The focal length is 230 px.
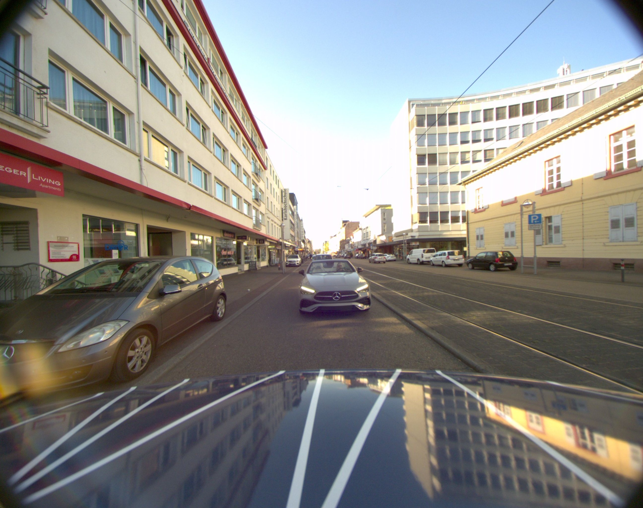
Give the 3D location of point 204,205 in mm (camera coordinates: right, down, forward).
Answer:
(-6888, -2957, 13179)

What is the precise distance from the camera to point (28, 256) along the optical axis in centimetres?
516

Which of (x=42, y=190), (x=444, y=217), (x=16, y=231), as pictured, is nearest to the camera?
(x=42, y=190)

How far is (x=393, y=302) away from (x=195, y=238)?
41.9 feet

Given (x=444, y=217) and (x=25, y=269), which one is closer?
(x=25, y=269)

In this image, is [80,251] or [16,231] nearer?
[16,231]

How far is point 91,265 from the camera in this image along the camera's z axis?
694 cm

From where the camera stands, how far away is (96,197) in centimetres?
604

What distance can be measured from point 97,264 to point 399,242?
39.8m

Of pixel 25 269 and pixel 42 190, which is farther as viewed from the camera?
pixel 25 269

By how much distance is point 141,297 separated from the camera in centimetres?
325

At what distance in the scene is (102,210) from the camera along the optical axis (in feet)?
22.5

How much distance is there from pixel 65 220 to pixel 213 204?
889 centimetres

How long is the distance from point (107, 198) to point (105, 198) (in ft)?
0.51

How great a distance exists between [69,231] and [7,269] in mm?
1338

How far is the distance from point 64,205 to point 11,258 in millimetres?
1572

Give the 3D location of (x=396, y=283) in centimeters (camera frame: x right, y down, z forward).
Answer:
(368, 136, 1124)

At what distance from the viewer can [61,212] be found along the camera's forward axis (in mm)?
5748

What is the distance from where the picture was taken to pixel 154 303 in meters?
3.35

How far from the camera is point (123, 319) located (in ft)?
9.61

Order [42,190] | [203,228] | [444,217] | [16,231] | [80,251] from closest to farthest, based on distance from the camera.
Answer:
[42,190] → [16,231] → [80,251] → [203,228] → [444,217]

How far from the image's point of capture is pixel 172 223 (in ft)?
33.6

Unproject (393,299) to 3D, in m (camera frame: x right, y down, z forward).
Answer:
(2.38, 1.44, 7.57)
